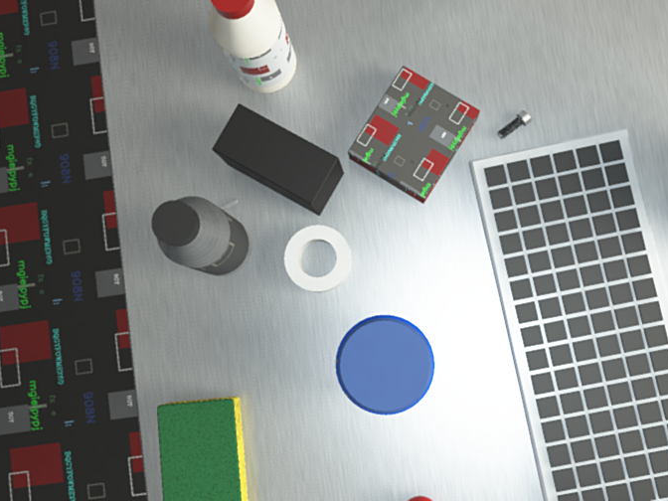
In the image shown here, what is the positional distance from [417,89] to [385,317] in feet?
0.66

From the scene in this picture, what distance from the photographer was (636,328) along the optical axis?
0.64m

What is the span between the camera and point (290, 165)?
623 millimetres

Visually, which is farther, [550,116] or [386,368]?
[550,116]

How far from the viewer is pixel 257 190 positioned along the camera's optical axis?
687 mm

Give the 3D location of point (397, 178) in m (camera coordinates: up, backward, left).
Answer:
(0.058, -0.650, -0.051)

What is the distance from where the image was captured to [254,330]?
67.5 cm

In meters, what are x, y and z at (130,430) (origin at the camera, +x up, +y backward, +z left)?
(-0.305, -1.359, 0.343)

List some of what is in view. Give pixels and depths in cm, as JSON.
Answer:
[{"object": "box", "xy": [279, 159], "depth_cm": 62.5}, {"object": "bottle", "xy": [201, 236], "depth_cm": 55.7}]

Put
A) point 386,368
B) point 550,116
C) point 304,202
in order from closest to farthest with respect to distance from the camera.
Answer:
point 386,368 → point 304,202 → point 550,116

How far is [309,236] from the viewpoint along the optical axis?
66.0cm

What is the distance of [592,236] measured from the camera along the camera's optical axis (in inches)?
25.30

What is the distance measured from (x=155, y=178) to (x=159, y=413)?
7.87 inches

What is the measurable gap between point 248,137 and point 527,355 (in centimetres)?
28.0

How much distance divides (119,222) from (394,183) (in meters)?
0.24

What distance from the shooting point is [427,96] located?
0.66 m

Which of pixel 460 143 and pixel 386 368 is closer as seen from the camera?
pixel 386 368

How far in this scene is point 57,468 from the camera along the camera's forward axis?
1.36m
